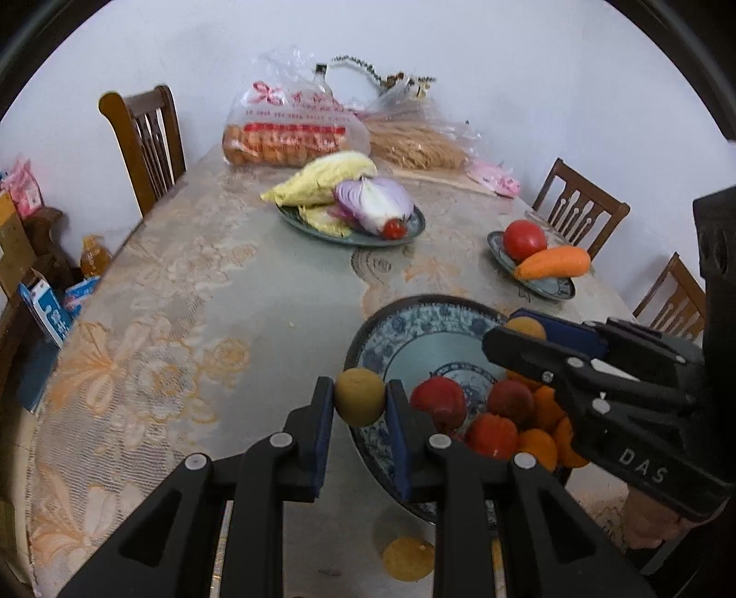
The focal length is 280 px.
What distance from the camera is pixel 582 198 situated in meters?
0.806

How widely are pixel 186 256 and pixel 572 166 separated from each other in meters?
1.682

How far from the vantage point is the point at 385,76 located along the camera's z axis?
0.760 m

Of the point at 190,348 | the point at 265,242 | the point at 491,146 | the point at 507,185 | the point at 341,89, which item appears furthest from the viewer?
the point at 491,146

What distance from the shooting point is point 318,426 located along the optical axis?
0.085 metres

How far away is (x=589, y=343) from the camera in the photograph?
107mm

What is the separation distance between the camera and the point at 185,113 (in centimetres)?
70.0

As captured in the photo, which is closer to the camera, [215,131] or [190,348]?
[190,348]

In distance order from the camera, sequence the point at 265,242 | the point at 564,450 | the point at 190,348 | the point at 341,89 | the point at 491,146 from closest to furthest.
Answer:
1. the point at 564,450
2. the point at 190,348
3. the point at 265,242
4. the point at 341,89
5. the point at 491,146

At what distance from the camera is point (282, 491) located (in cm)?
6.5

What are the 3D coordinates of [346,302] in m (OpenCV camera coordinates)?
(-0.007, -0.009, 0.222)

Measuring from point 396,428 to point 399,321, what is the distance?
0.375 ft

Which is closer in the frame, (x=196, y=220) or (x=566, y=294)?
(x=196, y=220)

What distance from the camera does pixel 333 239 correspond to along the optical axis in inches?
10.04

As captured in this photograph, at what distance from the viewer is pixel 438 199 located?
17.69 inches

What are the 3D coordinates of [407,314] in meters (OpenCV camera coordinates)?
(0.038, 0.000, 0.204)

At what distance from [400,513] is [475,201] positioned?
0.545 m

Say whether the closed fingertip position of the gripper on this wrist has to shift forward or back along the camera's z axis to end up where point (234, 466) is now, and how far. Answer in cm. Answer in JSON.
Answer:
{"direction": "back", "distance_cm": 6.2}

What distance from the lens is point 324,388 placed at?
107 millimetres

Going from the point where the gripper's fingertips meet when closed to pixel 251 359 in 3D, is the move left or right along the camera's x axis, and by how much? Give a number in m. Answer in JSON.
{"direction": "left", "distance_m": 0.066}

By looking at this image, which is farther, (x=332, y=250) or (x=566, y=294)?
(x=566, y=294)

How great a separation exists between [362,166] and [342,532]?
339mm

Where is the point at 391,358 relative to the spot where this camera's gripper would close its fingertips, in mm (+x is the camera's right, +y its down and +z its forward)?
(24, -6, 51)

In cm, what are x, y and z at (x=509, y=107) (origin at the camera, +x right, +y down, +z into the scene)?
(72.7, -97.0, 90.5)

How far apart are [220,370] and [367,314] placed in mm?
115

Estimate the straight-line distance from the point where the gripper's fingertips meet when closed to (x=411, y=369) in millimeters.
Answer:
61

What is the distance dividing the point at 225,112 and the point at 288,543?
1161 mm
